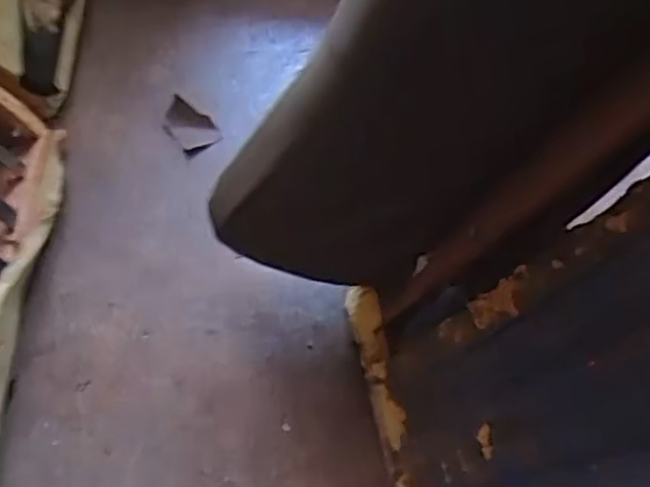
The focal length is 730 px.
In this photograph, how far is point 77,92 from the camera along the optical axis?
1.05 meters

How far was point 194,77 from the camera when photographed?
3.621 feet

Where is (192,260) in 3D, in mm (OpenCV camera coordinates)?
(-177, 23, 960)

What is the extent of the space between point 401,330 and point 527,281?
0.659ft

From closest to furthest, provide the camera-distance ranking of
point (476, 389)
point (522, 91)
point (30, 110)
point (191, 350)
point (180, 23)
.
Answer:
point (522, 91)
point (476, 389)
point (191, 350)
point (30, 110)
point (180, 23)

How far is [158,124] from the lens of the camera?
3.453ft

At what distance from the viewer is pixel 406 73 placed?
61.2cm

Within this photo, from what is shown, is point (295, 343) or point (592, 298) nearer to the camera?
point (592, 298)

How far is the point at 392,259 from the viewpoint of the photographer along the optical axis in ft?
2.65

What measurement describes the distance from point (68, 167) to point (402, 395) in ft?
1.83

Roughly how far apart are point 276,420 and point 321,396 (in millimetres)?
61

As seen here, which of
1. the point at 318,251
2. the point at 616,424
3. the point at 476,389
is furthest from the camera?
the point at 318,251

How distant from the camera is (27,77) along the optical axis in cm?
99.7

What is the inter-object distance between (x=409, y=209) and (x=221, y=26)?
0.57m

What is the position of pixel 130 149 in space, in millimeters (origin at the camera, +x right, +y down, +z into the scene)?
(-279, -134, 1035)

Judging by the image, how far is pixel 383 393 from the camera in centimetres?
83.0

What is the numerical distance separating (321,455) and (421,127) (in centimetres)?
39.9

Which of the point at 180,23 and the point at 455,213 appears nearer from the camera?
the point at 455,213

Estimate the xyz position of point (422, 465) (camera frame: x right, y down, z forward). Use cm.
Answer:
(9.8, 22.8, 75.0)

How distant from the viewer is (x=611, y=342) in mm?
576

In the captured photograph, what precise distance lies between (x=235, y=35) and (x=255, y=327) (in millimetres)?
500

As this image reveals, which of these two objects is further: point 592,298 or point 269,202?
point 269,202

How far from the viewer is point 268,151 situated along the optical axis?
70.7cm
